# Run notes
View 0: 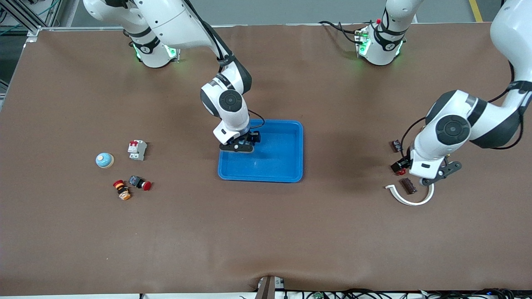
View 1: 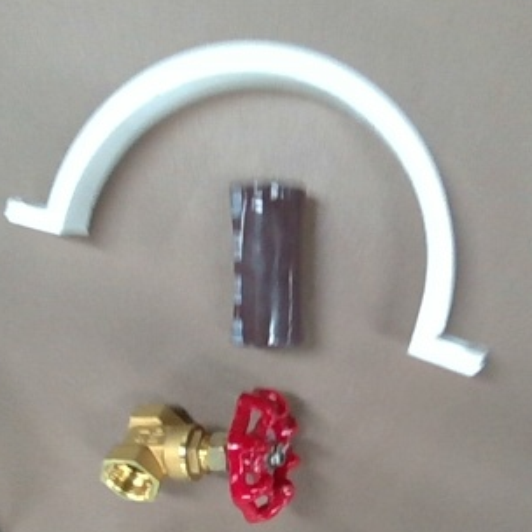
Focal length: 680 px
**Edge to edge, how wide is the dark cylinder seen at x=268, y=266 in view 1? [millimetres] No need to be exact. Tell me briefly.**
About 26 millimetres across.

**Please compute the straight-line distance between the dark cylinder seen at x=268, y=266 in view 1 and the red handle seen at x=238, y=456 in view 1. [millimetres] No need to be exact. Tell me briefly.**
Around 71 millimetres.

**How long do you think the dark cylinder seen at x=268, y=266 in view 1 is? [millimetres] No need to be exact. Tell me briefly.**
62 millimetres.

